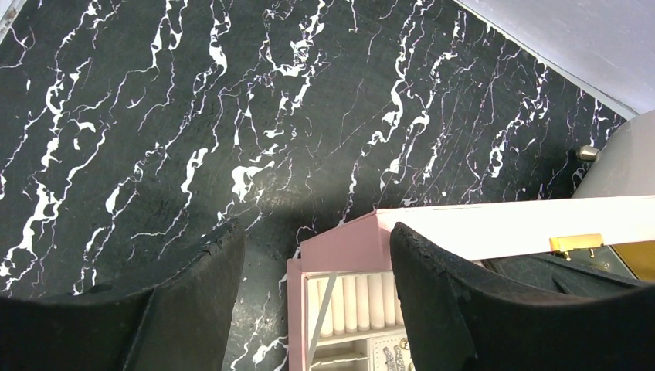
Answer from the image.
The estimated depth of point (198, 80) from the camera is 0.361 metres.
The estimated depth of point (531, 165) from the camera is 0.486 metres.
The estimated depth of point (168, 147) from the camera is 0.350 metres.
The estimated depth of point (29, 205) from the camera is 0.314 metres.
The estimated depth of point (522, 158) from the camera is 0.482 metres.
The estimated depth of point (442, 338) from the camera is 0.085 metres.
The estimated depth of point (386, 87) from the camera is 0.425 metres.
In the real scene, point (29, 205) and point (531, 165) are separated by 0.612 metres, point to point.
